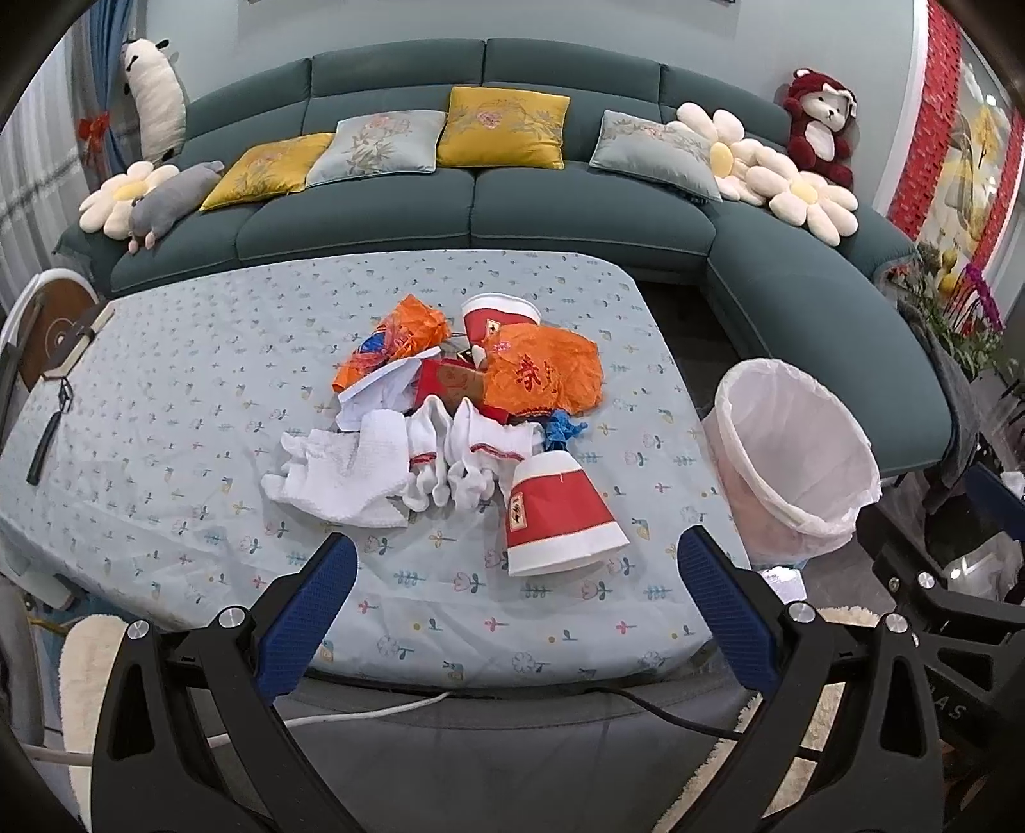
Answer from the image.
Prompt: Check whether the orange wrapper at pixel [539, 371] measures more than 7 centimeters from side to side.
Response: yes

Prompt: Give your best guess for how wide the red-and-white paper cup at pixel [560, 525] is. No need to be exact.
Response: roughly 8 centimeters

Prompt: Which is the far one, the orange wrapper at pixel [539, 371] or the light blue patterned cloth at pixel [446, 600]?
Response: the orange wrapper

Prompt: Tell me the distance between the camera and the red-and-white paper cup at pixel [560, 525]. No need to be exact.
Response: roughly 27 centimeters

